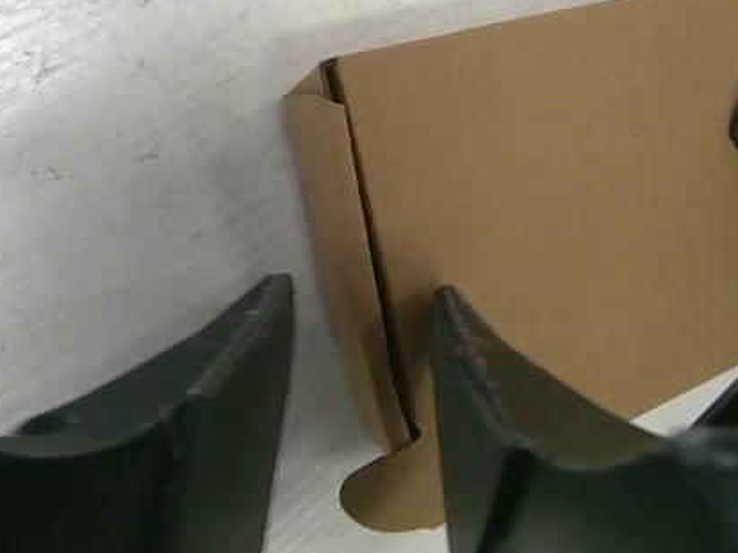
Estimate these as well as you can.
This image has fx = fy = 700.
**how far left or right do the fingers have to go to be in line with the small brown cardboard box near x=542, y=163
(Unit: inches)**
1.6 to the right

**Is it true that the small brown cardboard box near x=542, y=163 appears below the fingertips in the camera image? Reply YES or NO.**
NO

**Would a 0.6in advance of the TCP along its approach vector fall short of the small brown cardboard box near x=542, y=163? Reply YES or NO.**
YES

